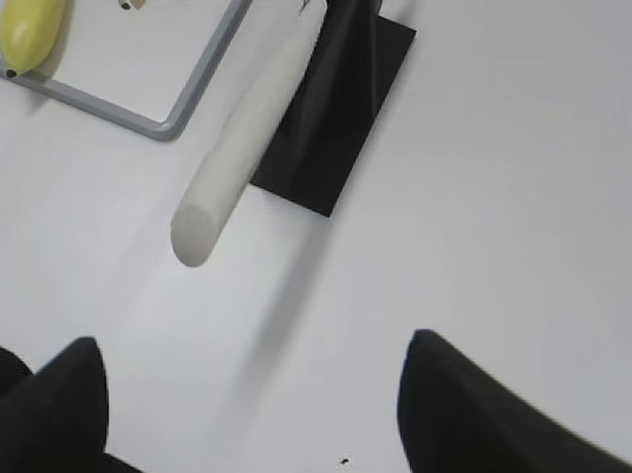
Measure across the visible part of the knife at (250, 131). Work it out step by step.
True size ≈ 1.8 cm
Edge pixels: (228, 119), (270, 141)
Size in pixels = √((270 − 228)² + (141 − 119)²) = 47 px
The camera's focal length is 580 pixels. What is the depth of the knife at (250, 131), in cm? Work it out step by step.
Depth = focal length × true size / size in pixels = 580 × 1.8 / 47 = 22.2 cm
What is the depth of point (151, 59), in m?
0.393
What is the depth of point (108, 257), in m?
0.361
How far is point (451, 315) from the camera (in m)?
0.352
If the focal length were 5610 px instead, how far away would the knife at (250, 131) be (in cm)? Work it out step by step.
Depth = focal length × true size / size in pixels = 5610 × 1.8 / 47 = 214.9 cm
